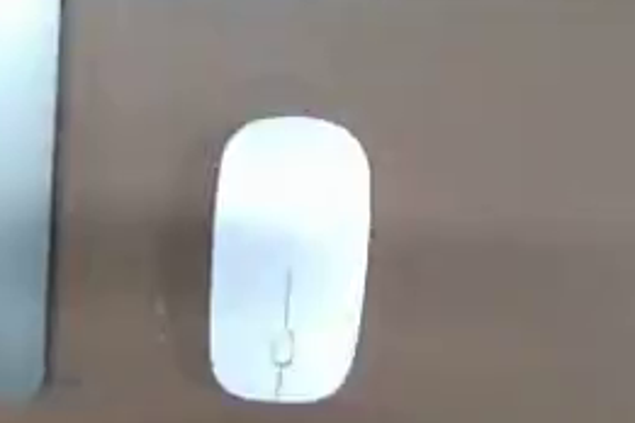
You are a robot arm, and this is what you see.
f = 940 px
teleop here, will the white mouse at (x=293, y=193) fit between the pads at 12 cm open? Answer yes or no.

yes

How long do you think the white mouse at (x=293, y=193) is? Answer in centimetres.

11.1 cm

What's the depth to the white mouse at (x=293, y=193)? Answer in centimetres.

35.4 cm

